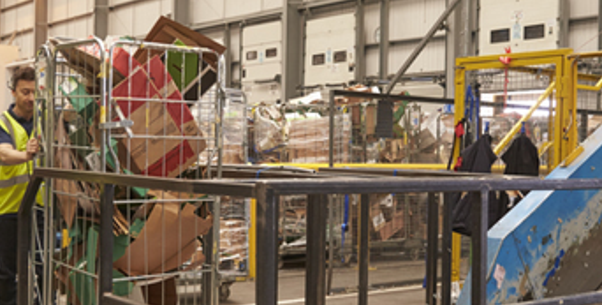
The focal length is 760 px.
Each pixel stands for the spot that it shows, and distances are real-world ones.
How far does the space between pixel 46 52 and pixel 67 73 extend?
0.43 metres

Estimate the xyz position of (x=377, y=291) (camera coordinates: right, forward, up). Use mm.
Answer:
(842, 8317, -1529)

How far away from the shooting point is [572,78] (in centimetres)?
601

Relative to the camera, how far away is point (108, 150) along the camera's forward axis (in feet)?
13.1

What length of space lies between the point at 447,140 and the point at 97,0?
16.7m

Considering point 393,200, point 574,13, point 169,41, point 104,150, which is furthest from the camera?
point 574,13

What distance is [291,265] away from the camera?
33.8ft

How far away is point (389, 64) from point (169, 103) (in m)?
13.3

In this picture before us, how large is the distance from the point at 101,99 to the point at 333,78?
14.3m

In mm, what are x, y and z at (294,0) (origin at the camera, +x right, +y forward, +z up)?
(-151, 18780, 3663)

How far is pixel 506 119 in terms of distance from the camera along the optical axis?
1129 centimetres

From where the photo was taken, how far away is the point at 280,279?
8981 mm

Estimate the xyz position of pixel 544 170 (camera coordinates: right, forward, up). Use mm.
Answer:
(2535, 7946, -186)

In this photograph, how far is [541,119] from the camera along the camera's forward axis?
11.6 m

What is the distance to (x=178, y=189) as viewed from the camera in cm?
305

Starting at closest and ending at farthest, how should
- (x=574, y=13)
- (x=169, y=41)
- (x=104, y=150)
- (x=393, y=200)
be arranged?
(x=104, y=150)
(x=169, y=41)
(x=393, y=200)
(x=574, y=13)

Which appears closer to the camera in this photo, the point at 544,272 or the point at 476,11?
the point at 544,272

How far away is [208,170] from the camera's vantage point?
4352 millimetres

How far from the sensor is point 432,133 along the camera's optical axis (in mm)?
11040

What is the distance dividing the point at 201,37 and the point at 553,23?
10.7m

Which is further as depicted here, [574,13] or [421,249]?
[574,13]

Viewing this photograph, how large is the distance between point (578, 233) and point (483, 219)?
7.22ft

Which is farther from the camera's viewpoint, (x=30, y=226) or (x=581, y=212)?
(x=581, y=212)
